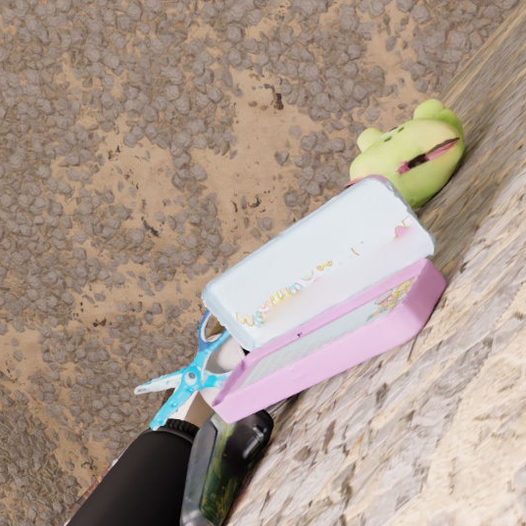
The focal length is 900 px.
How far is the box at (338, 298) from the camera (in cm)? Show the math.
Edge pixels: (211, 402), (434, 249)
True span ≈ 19.6 cm
Apparent span = √((434 - 211)² + (402 - 249)²) = 270 px
Depth = focal length × true span / apparent span = 900 × 19.6 / 270 = 65.3 cm
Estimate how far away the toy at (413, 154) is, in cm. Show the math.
Edge pixels: (352, 160), (460, 160)
True span ≈ 12.4 cm
Apparent span = 460 - 352 = 108 px
Depth = focal length × true span / apparent span = 900 × 12.4 / 108 = 103.3 cm
